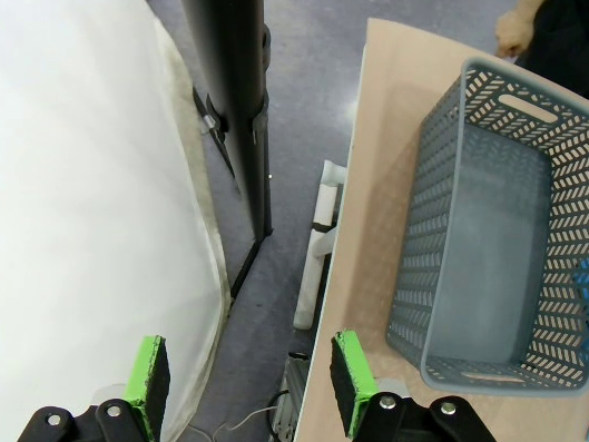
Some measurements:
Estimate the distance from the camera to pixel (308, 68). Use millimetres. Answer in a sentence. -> In this image, the depth of pixel (308, 68) is roughly 1386 millimetres.
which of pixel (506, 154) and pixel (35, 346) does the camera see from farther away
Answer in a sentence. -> Of pixel (506, 154) and pixel (35, 346), the one with the larger depth is pixel (506, 154).
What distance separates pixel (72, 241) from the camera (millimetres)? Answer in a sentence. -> From the look of it, pixel (72, 241) is 414 millimetres from the camera.
